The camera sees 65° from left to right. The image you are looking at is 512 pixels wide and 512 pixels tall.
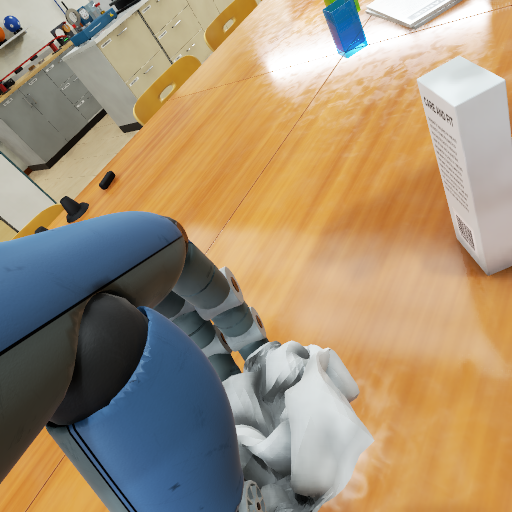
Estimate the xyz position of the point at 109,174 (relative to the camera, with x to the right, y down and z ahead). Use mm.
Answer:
(-456, -254, 1248)

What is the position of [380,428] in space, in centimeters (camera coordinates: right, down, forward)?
(12.3, 17.1, 39.8)

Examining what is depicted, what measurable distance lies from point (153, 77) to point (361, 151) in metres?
3.791

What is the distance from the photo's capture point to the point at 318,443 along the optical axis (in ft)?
0.617

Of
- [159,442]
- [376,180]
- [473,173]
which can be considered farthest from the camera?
[376,180]

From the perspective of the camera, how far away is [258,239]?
696 millimetres

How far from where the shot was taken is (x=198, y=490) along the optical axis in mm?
117

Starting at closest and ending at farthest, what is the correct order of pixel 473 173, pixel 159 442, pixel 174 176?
pixel 159 442 → pixel 473 173 → pixel 174 176

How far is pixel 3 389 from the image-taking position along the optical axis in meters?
0.078

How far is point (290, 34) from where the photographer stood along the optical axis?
134.9 cm

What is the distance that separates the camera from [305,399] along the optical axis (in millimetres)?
194

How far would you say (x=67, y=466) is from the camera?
1.864 feet

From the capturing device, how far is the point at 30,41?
5319 millimetres

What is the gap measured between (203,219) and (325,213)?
285 millimetres

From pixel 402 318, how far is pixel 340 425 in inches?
12.01

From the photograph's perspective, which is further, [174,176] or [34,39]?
[34,39]

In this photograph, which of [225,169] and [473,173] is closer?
[473,173]

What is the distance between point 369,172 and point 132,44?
384.2 cm

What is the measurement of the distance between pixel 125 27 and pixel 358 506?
13.990 ft

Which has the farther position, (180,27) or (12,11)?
(12,11)

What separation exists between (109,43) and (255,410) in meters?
4.111

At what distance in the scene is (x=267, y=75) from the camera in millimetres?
1201

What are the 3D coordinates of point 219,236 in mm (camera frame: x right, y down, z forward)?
(-69, -37, 761)
